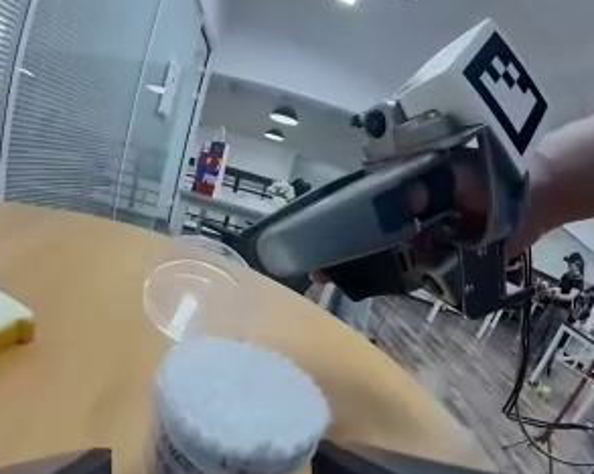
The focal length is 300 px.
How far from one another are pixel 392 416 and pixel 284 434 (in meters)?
0.19

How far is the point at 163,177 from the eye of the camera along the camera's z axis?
2.85 meters

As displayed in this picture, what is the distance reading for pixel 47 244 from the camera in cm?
31.0

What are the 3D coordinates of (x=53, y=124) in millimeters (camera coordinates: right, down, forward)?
(-977, -528, 1010)

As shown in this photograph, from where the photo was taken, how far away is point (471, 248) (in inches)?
6.67

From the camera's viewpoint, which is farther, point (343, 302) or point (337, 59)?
point (337, 59)

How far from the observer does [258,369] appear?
3.66 inches

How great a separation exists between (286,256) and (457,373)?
2958 millimetres

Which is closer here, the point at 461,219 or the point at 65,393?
the point at 65,393

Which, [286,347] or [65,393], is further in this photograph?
[286,347]

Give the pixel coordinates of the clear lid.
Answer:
(191, 302)

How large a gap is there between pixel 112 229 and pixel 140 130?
6.252 feet

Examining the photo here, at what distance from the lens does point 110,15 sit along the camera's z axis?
1.19 m

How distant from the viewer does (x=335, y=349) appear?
312 mm

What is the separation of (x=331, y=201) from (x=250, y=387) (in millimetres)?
96

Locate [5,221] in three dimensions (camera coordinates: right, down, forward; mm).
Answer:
(-438, -44, 336)

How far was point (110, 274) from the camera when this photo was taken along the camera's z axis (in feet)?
0.95

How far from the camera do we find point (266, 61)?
3.58m
